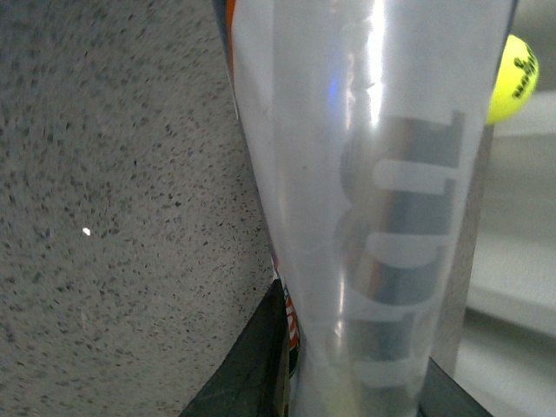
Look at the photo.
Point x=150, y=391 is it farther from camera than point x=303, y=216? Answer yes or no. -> Yes.
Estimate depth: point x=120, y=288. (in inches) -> Approximately 6.2 inches.
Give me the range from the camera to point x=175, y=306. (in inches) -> Approximately 6.9 inches.
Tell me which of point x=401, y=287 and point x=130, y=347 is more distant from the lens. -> Point x=130, y=347.
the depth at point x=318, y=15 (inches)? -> Approximately 2.4 inches.
